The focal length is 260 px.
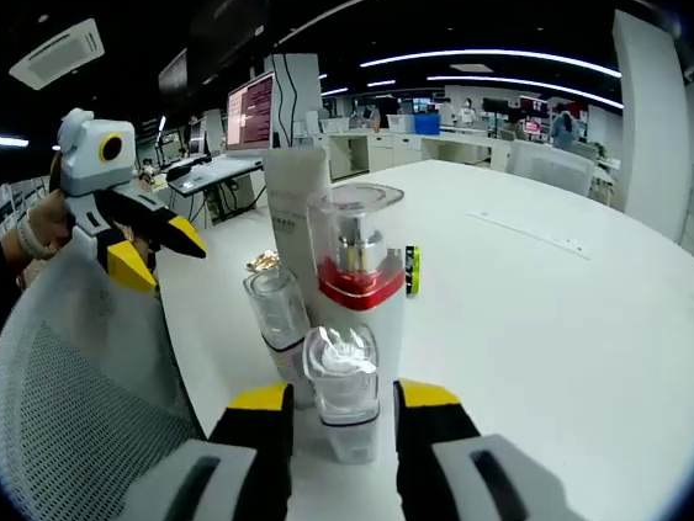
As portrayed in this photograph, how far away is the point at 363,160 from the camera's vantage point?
3.83m

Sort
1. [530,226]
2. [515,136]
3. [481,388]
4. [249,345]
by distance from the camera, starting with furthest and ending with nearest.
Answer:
[515,136] → [530,226] → [249,345] → [481,388]

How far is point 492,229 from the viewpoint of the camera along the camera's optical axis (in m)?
0.44

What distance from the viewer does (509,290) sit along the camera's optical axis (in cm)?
28.6

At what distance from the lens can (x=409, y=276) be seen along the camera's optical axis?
12.97 inches

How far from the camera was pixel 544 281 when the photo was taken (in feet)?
0.95

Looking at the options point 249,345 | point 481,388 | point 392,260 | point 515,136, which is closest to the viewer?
point 392,260

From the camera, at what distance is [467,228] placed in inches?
17.51

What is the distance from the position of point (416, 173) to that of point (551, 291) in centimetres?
68.7

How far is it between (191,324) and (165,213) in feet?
0.52

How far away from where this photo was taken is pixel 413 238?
42.8cm

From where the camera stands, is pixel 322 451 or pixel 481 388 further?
pixel 481 388

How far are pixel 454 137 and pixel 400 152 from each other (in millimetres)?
642

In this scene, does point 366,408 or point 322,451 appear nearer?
point 366,408

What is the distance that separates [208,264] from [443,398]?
44.2 centimetres

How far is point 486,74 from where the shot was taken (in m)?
3.83

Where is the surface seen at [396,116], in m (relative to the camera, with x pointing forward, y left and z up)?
(2.626, -0.570, 1.665)

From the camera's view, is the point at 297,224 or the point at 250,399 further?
the point at 297,224

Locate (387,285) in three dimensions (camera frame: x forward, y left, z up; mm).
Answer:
(119, -19, -11)

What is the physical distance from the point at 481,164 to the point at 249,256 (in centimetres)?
484.3

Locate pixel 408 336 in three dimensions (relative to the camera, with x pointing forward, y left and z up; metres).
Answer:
(0.246, -0.062, -0.076)

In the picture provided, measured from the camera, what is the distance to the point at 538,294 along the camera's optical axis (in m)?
0.27

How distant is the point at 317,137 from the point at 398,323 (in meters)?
3.89
